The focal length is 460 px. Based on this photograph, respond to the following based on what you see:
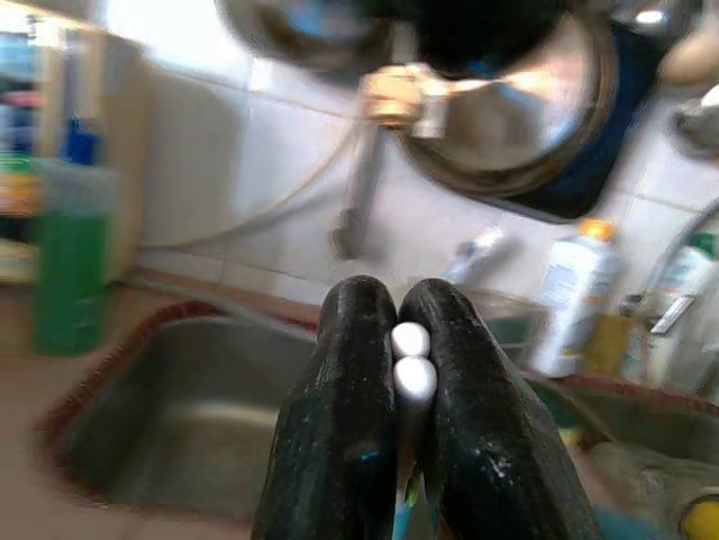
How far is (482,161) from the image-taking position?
1.829ft

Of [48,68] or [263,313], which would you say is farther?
[263,313]

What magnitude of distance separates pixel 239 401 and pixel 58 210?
1.107ft

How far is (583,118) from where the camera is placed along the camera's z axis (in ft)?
1.77

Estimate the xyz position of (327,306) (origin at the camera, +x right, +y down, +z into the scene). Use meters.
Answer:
(-0.007, 0.008, 0.094)

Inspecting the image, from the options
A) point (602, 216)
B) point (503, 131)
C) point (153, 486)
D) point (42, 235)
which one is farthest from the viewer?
point (602, 216)

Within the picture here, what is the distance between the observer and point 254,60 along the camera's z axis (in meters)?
0.58

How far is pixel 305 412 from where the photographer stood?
60 mm

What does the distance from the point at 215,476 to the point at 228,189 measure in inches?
14.19

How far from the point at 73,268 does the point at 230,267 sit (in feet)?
0.88

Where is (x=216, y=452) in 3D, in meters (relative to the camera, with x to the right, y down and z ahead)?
(-0.179, 0.226, 0.551)

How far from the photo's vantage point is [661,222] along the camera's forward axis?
672mm

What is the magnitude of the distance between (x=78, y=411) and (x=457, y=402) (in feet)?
1.26

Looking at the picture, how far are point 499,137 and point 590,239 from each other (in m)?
0.19

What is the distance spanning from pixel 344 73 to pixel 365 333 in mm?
576

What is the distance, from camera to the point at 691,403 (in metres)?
0.68

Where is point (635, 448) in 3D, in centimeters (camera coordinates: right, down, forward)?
(39.7, 26.4, 65.5)

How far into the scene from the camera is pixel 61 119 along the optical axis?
41.5 cm

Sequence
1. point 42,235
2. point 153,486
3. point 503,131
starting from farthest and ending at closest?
point 503,131
point 153,486
point 42,235

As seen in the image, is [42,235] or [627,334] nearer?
[42,235]

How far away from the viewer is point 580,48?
51.7 cm

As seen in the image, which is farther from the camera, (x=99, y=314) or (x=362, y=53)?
(x=362, y=53)

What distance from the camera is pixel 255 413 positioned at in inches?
23.93
